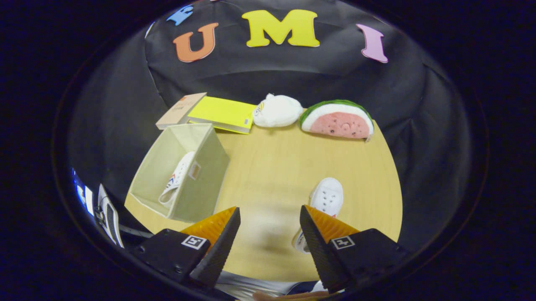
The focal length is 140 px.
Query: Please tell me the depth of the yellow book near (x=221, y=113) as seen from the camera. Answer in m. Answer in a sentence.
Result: Relative to the camera, the yellow book near (x=221, y=113) sits at a depth of 0.496 metres.
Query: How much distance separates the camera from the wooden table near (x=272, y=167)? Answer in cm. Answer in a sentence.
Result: The wooden table near (x=272, y=167) appears at a camera distance of 41.3 centimetres.
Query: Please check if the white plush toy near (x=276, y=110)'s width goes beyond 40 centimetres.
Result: No
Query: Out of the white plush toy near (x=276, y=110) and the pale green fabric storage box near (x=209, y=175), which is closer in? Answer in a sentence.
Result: Comparing how far the white plush toy near (x=276, y=110) and the pale green fabric storage box near (x=209, y=175) are from the camera, the nearer is the pale green fabric storage box.
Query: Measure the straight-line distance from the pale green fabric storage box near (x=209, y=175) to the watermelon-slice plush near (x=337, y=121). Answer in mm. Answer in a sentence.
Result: The direct distance between the pale green fabric storage box near (x=209, y=175) and the watermelon-slice plush near (x=337, y=121) works out to 433 millimetres.
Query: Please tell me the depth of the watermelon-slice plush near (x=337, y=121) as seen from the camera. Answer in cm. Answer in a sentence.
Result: In this image, the depth of the watermelon-slice plush near (x=337, y=121) is roughly 40.7 centimetres.
